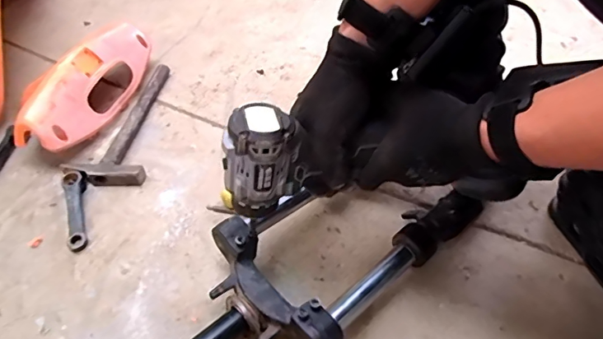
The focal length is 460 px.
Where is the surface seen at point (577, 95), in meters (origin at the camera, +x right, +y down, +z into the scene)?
(0.161, -0.043, 0.269)

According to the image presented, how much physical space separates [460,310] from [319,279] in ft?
0.511

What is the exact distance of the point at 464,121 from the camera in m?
0.338

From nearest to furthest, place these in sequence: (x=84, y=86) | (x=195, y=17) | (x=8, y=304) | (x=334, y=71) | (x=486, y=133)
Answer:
(x=486, y=133), (x=334, y=71), (x=8, y=304), (x=84, y=86), (x=195, y=17)

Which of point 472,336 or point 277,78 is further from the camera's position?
point 277,78

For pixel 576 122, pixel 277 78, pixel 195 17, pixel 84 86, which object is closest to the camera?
pixel 576 122

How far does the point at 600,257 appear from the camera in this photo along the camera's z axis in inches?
18.89

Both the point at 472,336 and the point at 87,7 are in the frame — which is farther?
the point at 87,7

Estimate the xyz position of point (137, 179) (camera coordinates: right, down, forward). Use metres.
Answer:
(-0.228, 0.014, 0.639)

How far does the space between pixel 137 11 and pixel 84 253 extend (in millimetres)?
658

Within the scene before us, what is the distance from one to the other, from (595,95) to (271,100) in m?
0.559

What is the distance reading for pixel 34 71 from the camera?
2.743 ft

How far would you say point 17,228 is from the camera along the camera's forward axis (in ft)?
1.998

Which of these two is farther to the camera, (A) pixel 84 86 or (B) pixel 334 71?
(A) pixel 84 86

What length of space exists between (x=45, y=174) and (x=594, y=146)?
682 mm

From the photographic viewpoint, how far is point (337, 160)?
1.340ft

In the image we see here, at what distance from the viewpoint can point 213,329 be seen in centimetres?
45.8

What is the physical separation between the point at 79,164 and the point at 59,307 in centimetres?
22.3

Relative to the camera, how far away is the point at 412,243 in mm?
495

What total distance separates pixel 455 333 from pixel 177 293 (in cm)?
30.3

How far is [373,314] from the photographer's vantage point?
1.616ft

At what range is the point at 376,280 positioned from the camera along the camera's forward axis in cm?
47.7

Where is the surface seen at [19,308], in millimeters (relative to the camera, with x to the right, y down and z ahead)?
(-324, 161, 530)
